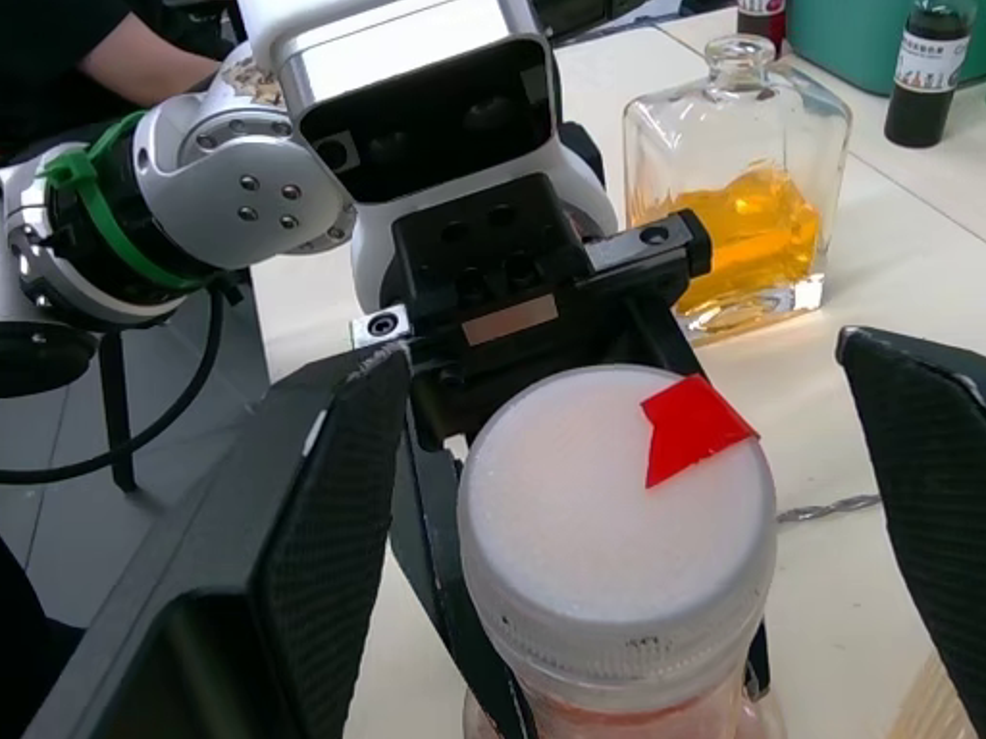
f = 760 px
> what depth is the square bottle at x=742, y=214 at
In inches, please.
13.6 in
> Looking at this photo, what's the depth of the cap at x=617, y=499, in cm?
8.2 cm
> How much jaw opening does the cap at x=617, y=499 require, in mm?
33 mm
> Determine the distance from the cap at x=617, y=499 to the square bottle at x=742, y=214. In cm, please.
28.1 cm
